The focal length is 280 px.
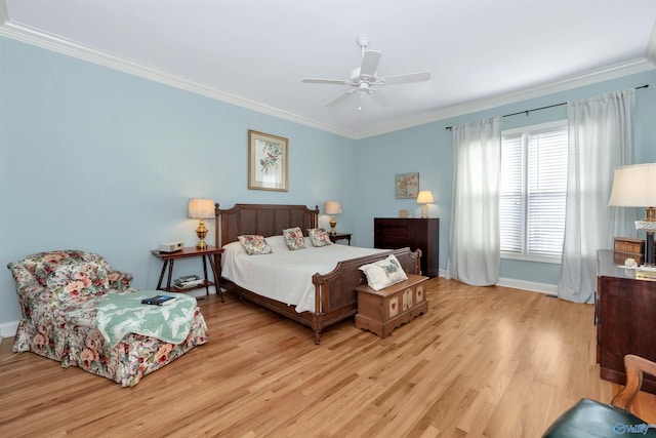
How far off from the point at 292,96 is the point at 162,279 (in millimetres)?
3126

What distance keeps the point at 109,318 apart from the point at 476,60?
4.35 metres

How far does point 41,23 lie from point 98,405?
11.1ft

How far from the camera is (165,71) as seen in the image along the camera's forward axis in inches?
139

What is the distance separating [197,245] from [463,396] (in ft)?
11.2

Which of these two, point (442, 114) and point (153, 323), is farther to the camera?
point (442, 114)

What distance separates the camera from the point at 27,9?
2449mm

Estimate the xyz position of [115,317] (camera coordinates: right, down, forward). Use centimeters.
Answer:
(-157, 73, 206)

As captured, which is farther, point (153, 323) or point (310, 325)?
point (310, 325)

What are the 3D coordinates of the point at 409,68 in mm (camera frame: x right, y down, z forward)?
(986, -1822, 3383)

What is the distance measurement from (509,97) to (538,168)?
1.15 meters

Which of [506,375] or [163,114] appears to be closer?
[506,375]

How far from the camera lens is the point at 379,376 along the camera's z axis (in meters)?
2.09

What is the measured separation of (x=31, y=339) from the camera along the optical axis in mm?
2434

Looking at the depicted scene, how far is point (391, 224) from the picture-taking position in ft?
17.2

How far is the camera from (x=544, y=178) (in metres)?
4.01

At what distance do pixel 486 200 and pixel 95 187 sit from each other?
17.2 feet

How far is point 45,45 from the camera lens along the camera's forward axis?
282 centimetres

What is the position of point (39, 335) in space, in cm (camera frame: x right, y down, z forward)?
(-245, 99, 237)

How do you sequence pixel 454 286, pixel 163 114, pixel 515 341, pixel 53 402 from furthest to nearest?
pixel 454 286, pixel 163 114, pixel 515 341, pixel 53 402

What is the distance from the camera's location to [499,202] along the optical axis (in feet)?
14.3

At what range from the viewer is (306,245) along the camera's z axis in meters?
4.64

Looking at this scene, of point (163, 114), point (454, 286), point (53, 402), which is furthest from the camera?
point (454, 286)
